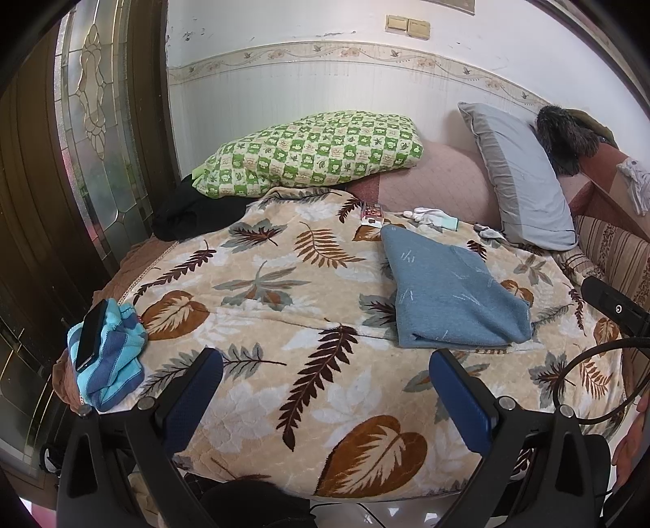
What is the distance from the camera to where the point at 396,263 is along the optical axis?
458mm

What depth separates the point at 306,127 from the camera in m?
0.666

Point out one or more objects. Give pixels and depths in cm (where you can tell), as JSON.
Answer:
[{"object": "leaf-patterned blanket", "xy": [284, 293], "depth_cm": 45.7}, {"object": "wooden glass door", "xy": [94, 122]}, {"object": "folded blue knit garment", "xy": [451, 288], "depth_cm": 39.0}, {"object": "dark phone", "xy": [90, 333]}, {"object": "grey pillow", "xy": [520, 175], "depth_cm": 56.3}, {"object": "green checked pillow", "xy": [313, 152], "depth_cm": 62.2}]

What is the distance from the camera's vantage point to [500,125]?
23.52 inches

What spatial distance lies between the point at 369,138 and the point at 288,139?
23.0 cm

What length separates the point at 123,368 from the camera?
27.3 centimetres

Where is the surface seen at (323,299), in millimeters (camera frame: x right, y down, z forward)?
(-1, 37, 456)

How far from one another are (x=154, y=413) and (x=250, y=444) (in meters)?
0.262

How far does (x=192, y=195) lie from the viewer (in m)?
0.599

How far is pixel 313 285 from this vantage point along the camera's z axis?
0.481 metres

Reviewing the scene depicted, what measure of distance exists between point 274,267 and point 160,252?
0.314m

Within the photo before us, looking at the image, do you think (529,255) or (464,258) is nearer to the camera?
(464,258)

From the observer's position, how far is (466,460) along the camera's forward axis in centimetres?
23.9

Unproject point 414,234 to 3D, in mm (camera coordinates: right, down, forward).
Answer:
(217, -108, 563)

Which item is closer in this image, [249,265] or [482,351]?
[482,351]

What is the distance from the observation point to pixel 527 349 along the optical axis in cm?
36.4

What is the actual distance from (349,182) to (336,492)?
782 mm

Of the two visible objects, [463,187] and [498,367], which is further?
[463,187]
